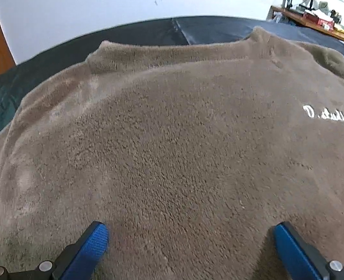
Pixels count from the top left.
The surface at column 50, row 208 or the dark bed cover located at column 210, row 30: which one is farther away from the camera? -> the dark bed cover located at column 210, row 30
Find the distance between the brown fleece sweater located at column 194, row 139 and the camera. (in centimeters) A rough figure will do. Write numbers in words. -> fourteen centimetres
Is the surface at column 327, row 117 less than 32 centimetres away from where the picture was taken? -> yes
Does the surface at column 322, row 190 or the surface at column 245, row 89 sit farther from the camera? -> the surface at column 245, row 89
Does the surface at column 329, row 118 lie beyond 6 centimetres of the camera? -> yes
Work out whether the surface at column 272, row 205 or the surface at column 206, row 123 is the more distant one. -> the surface at column 206, row 123
Distance from the brown fleece sweater located at column 194, row 139 to the dark bed cover located at column 210, row 30? (in centimeters) A rough figure will do. Write numbers in words. -> thirty centimetres
